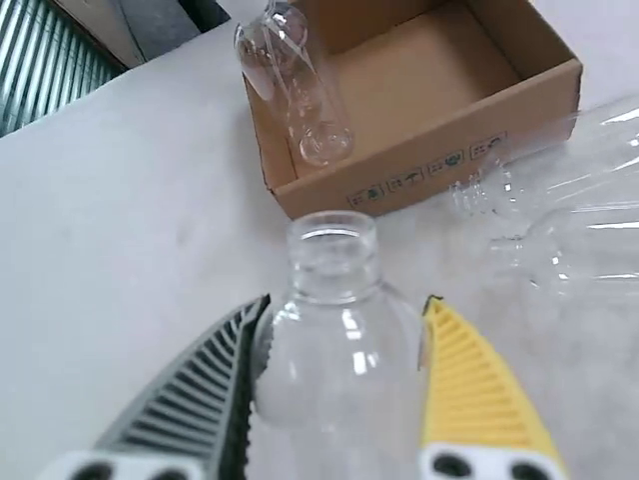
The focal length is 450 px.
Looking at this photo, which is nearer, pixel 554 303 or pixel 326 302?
pixel 326 302

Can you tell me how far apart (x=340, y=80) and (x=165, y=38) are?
22.0 centimetres

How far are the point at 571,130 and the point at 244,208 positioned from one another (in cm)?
19.4

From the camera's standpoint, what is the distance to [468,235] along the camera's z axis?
234mm

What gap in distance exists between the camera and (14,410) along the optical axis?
0.28 metres

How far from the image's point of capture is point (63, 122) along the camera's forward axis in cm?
42.8

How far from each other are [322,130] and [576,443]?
8.12 inches

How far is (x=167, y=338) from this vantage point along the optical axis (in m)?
0.27

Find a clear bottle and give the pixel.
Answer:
[333,370]

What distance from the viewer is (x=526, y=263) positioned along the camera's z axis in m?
0.22

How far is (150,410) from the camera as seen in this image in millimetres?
84

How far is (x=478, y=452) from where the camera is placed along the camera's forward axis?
0.07 metres

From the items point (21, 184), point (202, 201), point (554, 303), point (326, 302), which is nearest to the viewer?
point (326, 302)

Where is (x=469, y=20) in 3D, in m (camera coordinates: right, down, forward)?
(0.100, -0.149, 0.305)

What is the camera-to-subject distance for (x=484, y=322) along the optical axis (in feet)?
0.69

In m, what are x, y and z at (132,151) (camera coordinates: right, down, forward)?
(-0.153, -0.073, 0.367)

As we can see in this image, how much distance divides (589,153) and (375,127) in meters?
0.12
